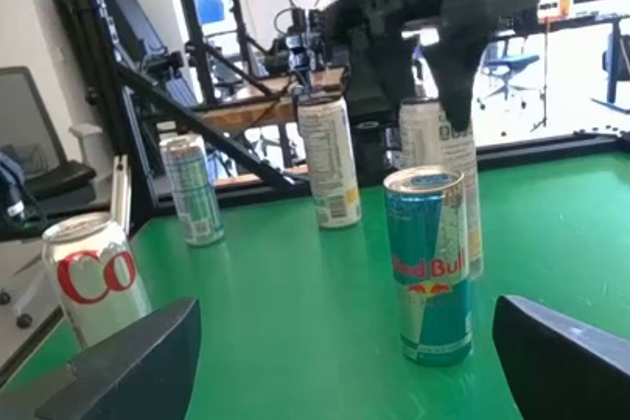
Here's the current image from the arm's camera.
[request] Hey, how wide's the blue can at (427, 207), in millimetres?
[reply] ~48 millimetres
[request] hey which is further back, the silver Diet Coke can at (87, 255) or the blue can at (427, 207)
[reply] the silver Diet Coke can
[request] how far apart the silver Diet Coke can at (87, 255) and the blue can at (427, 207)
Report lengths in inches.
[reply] ~9.7 inches
